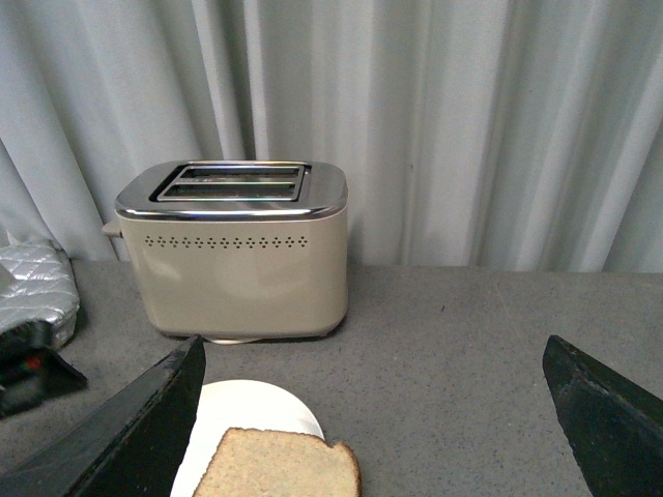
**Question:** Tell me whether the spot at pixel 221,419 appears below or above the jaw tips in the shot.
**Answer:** Below.

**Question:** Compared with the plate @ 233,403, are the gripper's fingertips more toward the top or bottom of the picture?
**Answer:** Top.

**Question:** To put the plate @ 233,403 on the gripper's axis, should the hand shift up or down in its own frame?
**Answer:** Down.

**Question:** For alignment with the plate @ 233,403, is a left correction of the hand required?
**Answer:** yes

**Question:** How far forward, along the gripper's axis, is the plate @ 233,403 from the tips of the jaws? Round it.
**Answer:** Approx. 21cm.

